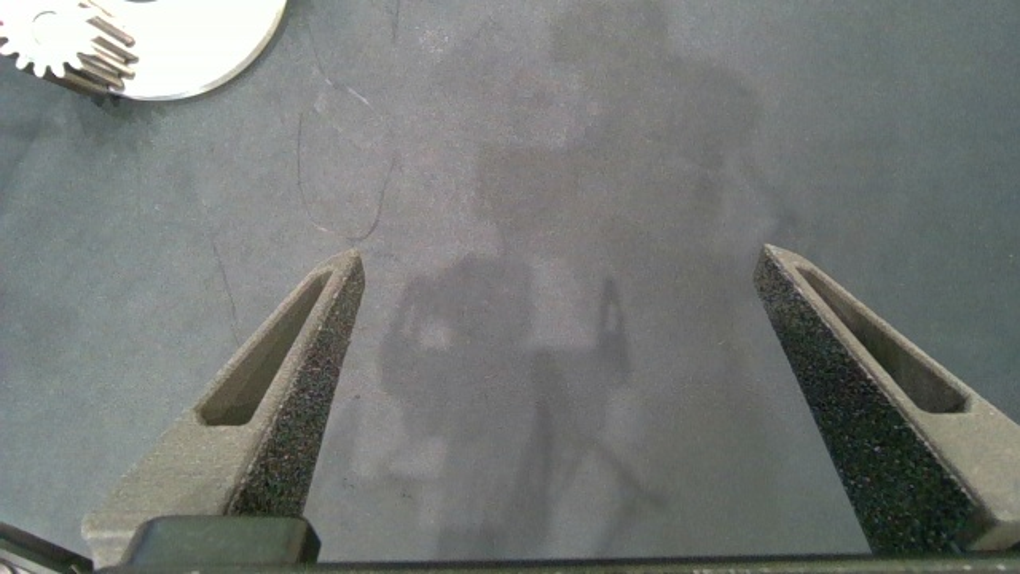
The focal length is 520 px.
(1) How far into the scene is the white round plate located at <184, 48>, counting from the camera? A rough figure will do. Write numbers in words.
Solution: Ten inches.
